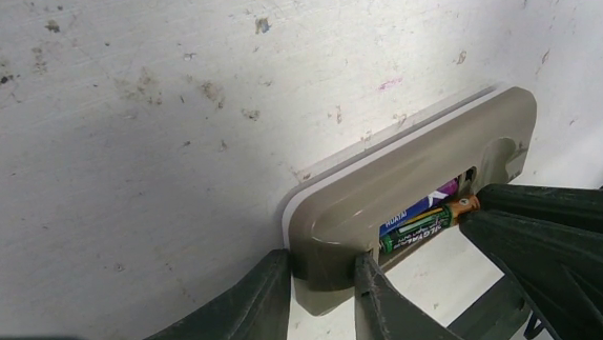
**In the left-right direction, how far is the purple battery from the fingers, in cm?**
3.9 right

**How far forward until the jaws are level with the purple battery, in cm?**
2.7

